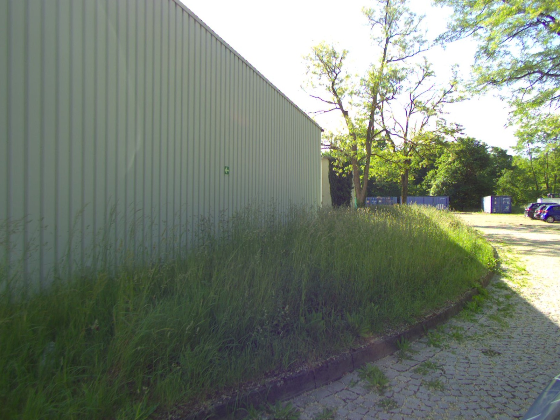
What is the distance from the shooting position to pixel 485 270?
7.30 metres

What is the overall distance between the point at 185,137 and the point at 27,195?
10.1 feet

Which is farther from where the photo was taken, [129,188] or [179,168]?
[179,168]

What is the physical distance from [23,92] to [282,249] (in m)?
3.94

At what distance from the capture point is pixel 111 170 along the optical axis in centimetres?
542

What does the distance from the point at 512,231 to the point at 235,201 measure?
18015 mm

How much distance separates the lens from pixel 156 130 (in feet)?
20.4

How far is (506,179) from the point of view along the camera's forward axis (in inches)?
2793

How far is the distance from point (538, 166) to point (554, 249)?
58.6m

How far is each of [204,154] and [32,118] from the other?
3419 millimetres

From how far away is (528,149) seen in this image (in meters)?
58.9

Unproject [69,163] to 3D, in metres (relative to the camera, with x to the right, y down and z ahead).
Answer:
(-2.91, -0.62, 4.86)

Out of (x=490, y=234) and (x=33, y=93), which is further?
(x=490, y=234)

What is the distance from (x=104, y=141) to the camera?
209 inches

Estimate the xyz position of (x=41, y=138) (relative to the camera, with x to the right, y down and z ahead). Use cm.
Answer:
(-307, -88, 451)

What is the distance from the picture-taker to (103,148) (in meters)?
5.32

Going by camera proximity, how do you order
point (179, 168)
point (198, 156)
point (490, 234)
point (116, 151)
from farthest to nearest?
point (490, 234), point (198, 156), point (179, 168), point (116, 151)

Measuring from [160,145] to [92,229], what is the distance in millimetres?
1993

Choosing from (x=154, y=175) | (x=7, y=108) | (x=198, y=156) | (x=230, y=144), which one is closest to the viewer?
(x=7, y=108)

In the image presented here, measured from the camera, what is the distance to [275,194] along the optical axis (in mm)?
10481

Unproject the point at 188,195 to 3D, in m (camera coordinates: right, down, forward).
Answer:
(-1.84, -0.27, 7.03)

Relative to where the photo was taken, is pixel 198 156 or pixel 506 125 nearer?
pixel 198 156

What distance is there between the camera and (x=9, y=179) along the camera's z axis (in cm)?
419
